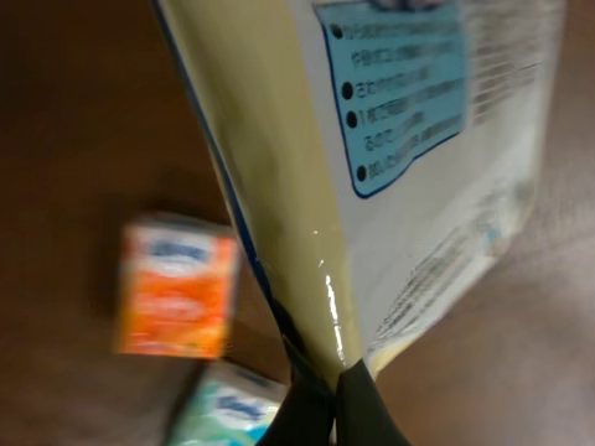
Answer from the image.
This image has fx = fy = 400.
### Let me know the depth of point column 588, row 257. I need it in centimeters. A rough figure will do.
I'd estimate 26 cm.

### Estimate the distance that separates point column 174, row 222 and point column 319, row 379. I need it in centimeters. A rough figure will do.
It comes to 18 cm.

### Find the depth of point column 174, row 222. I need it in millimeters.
About 238 mm.

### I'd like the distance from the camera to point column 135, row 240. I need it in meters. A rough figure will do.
The camera is 0.21 m from point column 135, row 240.

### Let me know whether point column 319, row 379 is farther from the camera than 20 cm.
No

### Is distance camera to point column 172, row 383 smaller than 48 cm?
Yes

